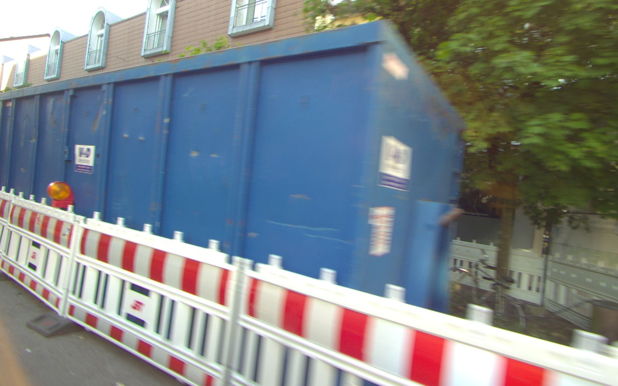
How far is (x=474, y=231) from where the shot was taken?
33.9ft

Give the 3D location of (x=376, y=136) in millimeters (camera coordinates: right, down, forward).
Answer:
(386, -311, 1954)

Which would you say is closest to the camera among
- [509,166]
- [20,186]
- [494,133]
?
[494,133]

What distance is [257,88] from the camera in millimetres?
2428

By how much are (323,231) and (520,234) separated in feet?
28.8

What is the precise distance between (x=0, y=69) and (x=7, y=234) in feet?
142

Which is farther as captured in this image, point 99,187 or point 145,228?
point 99,187

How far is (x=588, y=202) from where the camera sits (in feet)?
14.6

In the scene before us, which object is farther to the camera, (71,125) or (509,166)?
(509,166)

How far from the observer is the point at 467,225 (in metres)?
10.4

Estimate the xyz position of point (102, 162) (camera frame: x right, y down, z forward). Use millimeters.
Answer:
(-2119, -304, 3568)

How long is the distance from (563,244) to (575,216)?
0.99m

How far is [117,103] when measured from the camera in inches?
137

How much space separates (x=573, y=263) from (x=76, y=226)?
280 inches

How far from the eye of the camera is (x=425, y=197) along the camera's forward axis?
9.31ft

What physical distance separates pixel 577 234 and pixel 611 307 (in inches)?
94.4

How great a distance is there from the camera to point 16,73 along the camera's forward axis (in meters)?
32.8

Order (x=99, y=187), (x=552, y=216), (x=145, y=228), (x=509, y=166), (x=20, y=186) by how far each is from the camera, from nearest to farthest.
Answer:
(x=145, y=228) < (x=99, y=187) < (x=509, y=166) < (x=20, y=186) < (x=552, y=216)

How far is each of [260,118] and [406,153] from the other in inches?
40.9

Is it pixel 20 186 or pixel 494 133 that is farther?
pixel 20 186

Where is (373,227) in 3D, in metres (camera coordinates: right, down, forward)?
(0.37, 0.19, 1.98)

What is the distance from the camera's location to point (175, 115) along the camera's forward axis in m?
2.95

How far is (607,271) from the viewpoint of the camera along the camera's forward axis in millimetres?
4790
